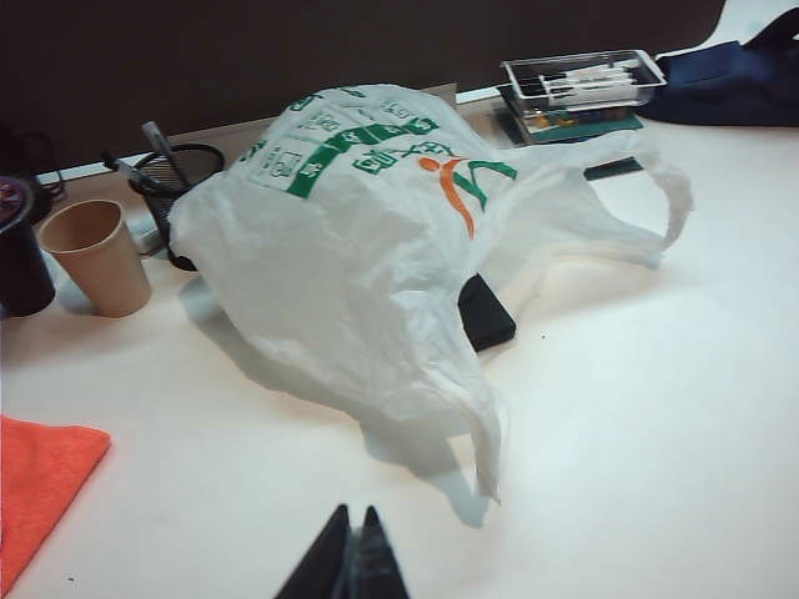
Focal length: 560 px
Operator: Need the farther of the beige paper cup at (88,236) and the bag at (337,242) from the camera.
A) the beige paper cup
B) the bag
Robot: A
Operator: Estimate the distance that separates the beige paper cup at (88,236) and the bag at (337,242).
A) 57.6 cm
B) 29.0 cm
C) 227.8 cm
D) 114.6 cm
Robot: B
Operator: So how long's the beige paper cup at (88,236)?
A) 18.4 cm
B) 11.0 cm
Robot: B
